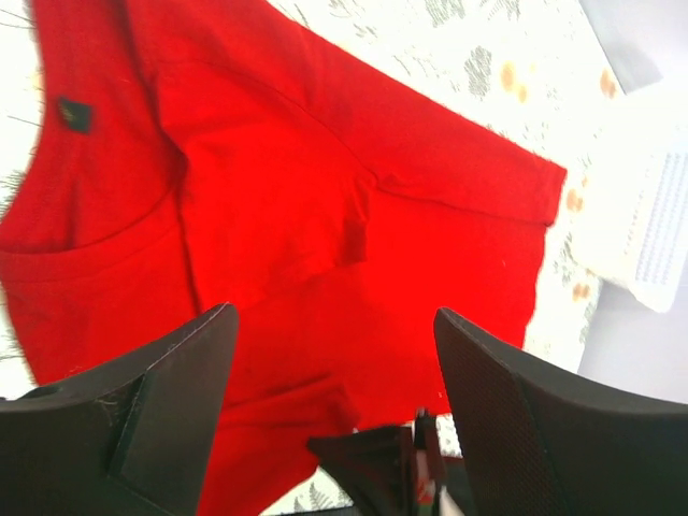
Looking at point (661, 112) and point (360, 48), the one further back is point (661, 112).
Point (290, 23) lies at roughly 30.1 centimeters from the camera.
The distance between the camera and point (243, 160) comes out to 29.8 centimeters.
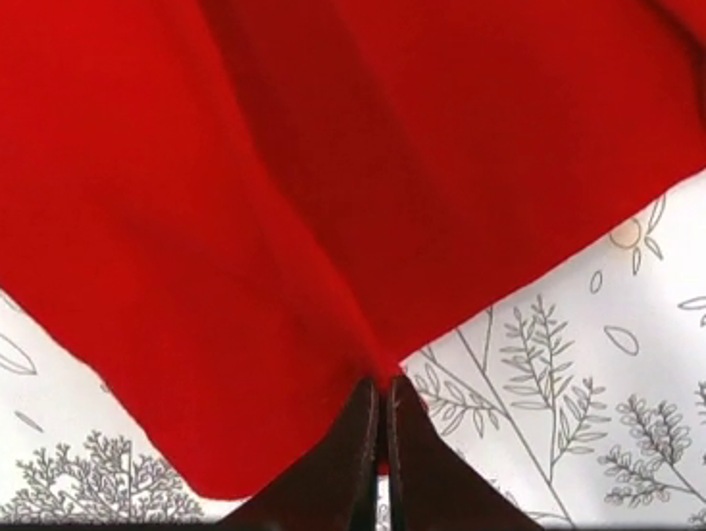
Point (579, 462) lies at roughly 20.7 centimeters from the camera.
The distance between the camera and point (424, 85) comes out to 17.7 centimeters.
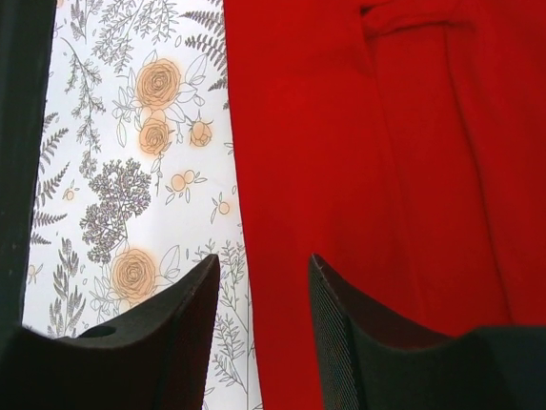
Point (461, 105) lies at roughly 21.7 centimeters from the camera.
The distance between the camera and point (462, 225) comes out to 21.2 centimeters.
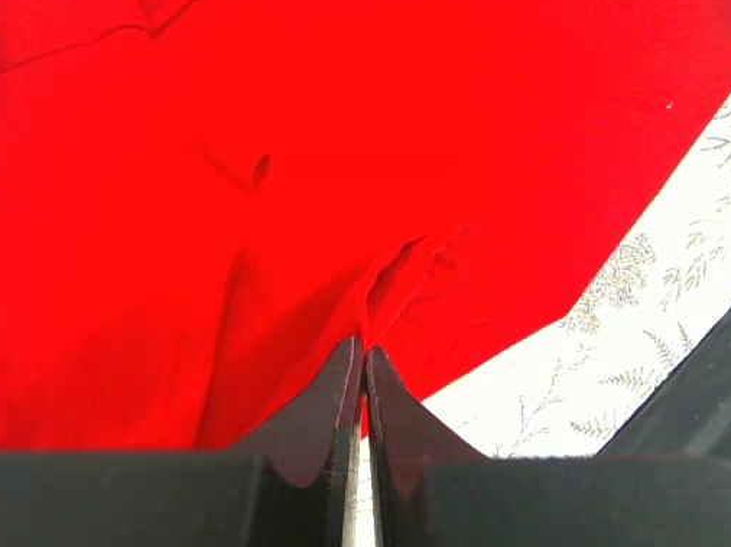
Point (424, 65) lies at roughly 27.8 centimeters from the camera.
The distance between the camera and point (489, 261) comes out to 29.6 centimeters.
